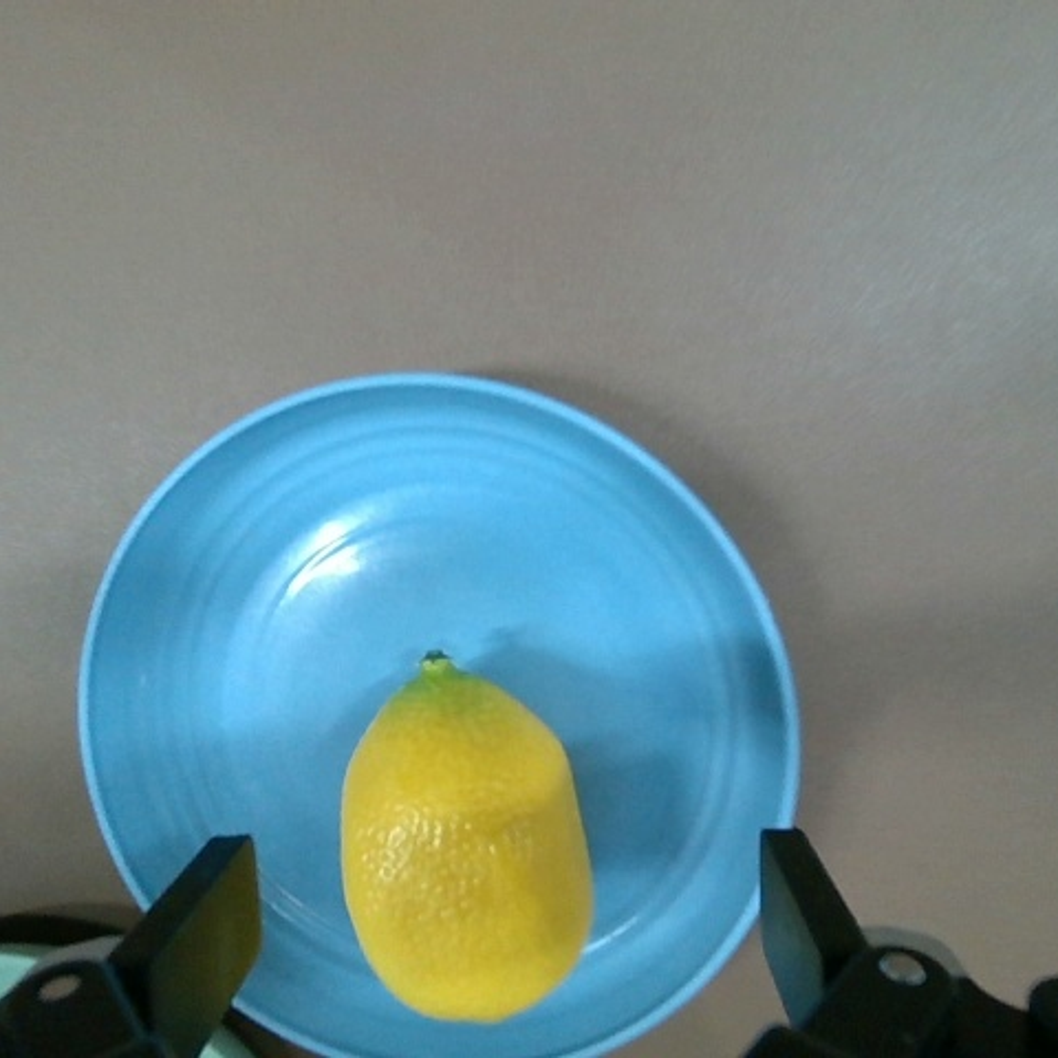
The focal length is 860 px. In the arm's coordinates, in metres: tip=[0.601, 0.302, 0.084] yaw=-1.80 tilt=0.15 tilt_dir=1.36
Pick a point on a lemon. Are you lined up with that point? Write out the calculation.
Lemon: pixel (466, 869)
Where the gripper would land: (549, 752)
Offset right in the image ≈ -0.016 m
Offset up in the image ≈ -0.020 m
Image right, in the arm's axes = (cos(yaw), sin(yaw)) = (cos(-1.80), sin(-1.80)) = (-0.227, -0.974)
Image up, in the arm's axes = (-sin(yaw), cos(yaw)) = (0.974, -0.227)
Move = offset right × image right + offset up × image up = -0.016 × (-0.227, -0.974) + (-0.020) × (0.974, -0.227) = (-0.016, 0.020) m
Goal = tip + move = (0.601, 0.302) + (-0.016, 0.020) = (0.585, 0.322) m
Distance to move = √((-0.016)² + 0.020²) = 0.026 m
Lined up (within 0.02 m)? 0.026 ≥ 0.02, so no
